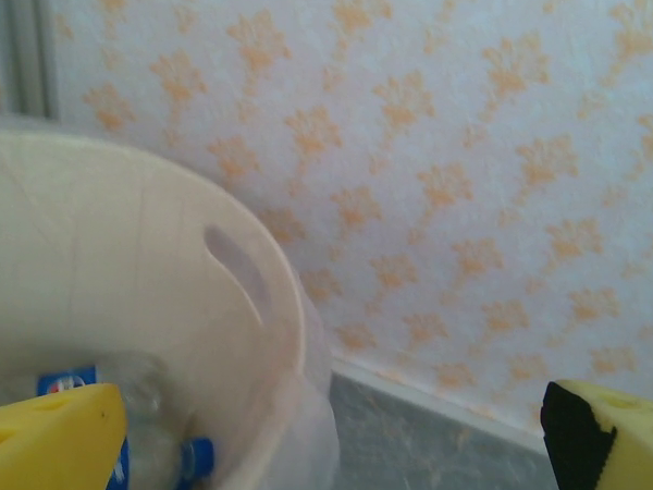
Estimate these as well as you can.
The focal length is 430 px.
### depth check: the spot at column 302, row 277 vs the blue-capped bottle at column 146, row 455, which is farther
spot at column 302, row 277

### Range to the spot at column 491, row 126 (centimeters)? A rough figure will do. Digits only.
39

### Depth to the spot at column 187, row 320, please. Use centimeters. A rough figure will do. Digits only.
34

### Depth comparison between the spot at column 613, row 82 and the spot at column 482, row 185: which is farther?
spot at column 482, row 185

